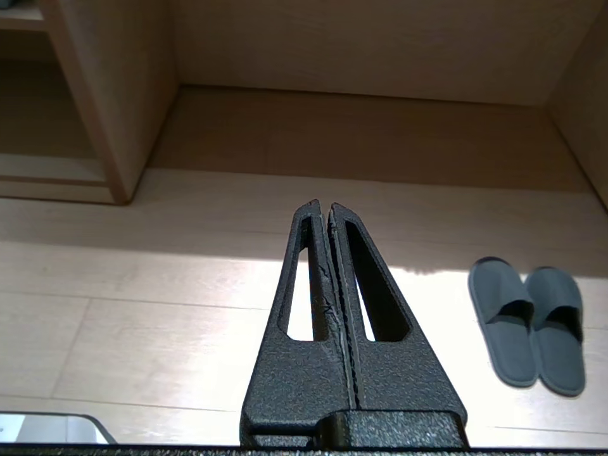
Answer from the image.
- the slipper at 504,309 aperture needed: 9.7 centimeters
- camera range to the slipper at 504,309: 79.9 centimeters
